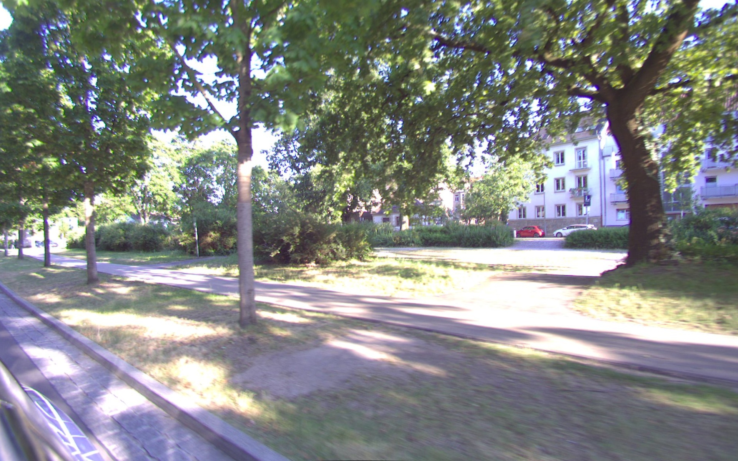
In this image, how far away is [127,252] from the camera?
29.6 metres

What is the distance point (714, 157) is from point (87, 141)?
56.1 feet

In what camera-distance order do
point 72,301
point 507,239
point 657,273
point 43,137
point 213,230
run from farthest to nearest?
point 507,239
point 213,230
point 43,137
point 72,301
point 657,273

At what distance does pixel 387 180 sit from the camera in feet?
34.9

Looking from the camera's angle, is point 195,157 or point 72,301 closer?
point 72,301

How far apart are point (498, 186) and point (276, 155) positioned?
3537 centimetres

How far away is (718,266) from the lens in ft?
24.1

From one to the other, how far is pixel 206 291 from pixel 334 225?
4.25 meters

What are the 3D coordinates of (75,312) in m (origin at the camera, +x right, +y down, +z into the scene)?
(-5.53, 1.56, 7.37)

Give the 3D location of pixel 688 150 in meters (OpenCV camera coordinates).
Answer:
(9.45, -2.23, 11.13)

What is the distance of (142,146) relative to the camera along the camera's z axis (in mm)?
9536

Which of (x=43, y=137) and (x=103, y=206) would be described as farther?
(x=103, y=206)

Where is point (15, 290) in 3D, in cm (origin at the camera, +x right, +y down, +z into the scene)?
(-1025, 175, 1130)

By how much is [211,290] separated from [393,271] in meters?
4.57

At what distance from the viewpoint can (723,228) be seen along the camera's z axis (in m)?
18.2

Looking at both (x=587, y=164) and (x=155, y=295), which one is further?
(x=587, y=164)

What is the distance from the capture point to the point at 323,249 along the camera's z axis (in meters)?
11.9

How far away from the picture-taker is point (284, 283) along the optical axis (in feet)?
33.9

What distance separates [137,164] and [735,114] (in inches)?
629

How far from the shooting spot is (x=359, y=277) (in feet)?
32.6

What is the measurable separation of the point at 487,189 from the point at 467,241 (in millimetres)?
7745

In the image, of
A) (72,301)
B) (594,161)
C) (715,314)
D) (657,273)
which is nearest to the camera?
(715,314)

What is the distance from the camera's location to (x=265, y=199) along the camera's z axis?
7361 cm
